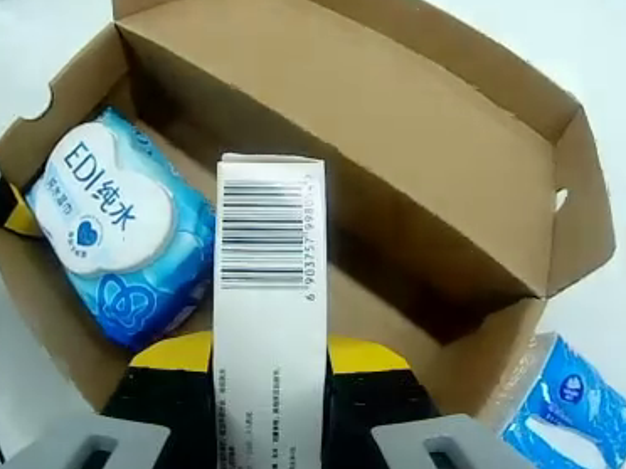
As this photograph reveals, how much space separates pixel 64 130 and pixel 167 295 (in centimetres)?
13.4

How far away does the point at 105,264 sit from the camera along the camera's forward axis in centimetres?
15.8

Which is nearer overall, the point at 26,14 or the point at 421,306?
the point at 421,306

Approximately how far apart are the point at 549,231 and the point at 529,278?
4.3cm

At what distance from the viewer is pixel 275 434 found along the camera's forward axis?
0.276 ft

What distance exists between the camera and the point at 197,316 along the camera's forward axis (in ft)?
0.680

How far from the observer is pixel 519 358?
0.122m

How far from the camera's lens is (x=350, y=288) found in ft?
0.720

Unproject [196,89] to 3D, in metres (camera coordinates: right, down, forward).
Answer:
(-0.065, -0.081, 0.180)

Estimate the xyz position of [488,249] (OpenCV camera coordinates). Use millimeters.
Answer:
(74, 9, 137)

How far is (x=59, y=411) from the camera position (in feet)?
0.609

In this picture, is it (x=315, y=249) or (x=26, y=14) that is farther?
(x=26, y=14)

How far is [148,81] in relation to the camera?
20.9 cm

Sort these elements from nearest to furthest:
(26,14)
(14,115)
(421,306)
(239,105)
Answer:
(239,105) < (421,306) < (14,115) < (26,14)

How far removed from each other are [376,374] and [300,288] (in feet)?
0.103

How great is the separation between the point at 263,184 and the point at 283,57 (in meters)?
0.122

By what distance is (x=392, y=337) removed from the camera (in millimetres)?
211
